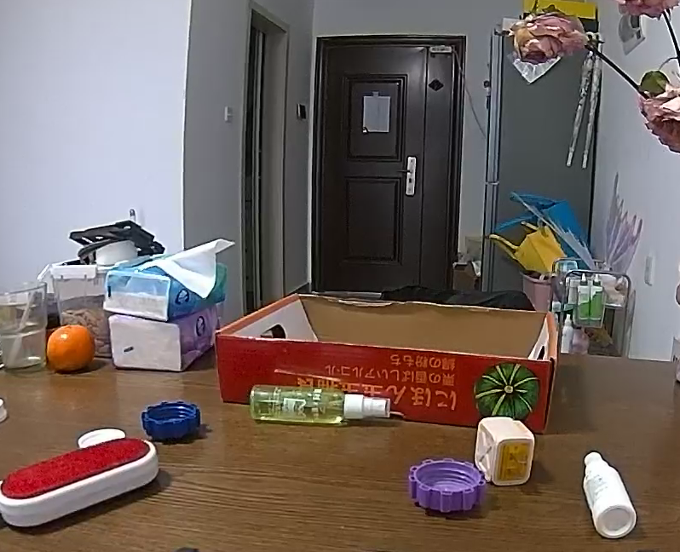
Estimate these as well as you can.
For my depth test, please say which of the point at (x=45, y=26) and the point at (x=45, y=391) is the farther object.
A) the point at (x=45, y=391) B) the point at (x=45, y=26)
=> B)
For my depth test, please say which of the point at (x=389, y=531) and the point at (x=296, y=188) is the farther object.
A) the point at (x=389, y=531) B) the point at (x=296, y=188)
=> B)
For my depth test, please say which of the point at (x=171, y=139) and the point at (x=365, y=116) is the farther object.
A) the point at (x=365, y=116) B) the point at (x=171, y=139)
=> A)
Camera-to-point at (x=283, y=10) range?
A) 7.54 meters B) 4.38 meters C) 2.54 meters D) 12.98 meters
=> B)
